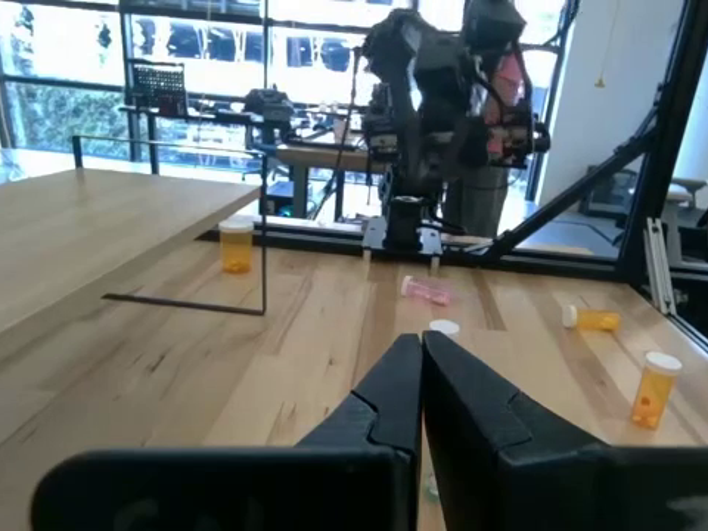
I want to know the distance between the gripper fingertips and the white cap near (663, 363). Answer in centimetres. Tell me briefly.

35.9 cm, roughly.

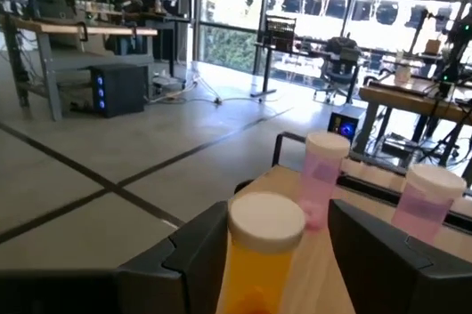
I want to know the distance between the gripper fingertips and the orange medicine bottle near (267, 221). Answer in centimetres. Tell me briefly.

1.5 cm, roughly.

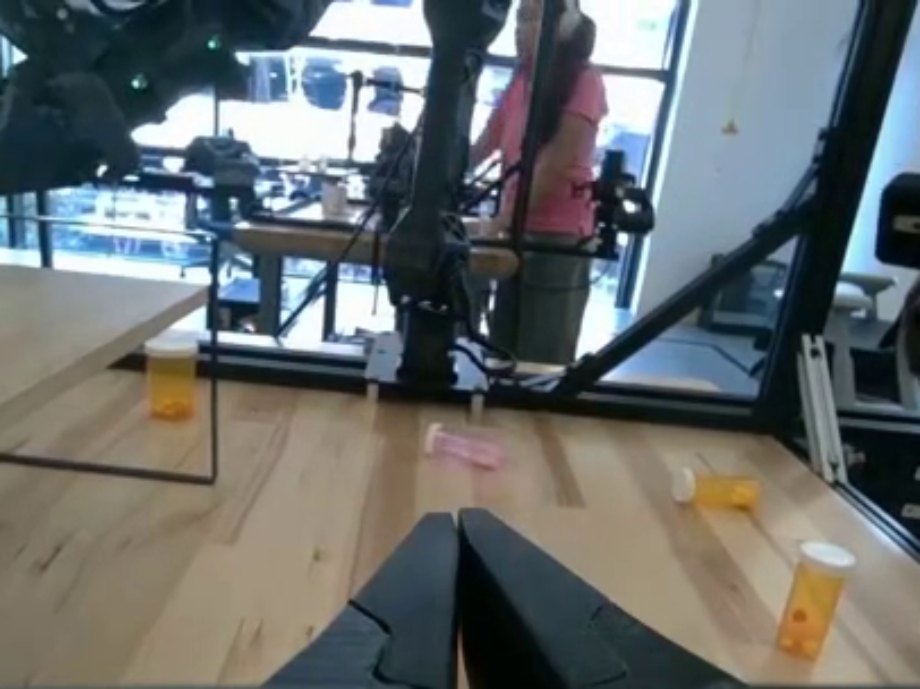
I want to know the distance between the gripper fingertips and the white cap near (828, 558). Answer in centimetres. Tell me briefly.

35.9 cm, roughly.

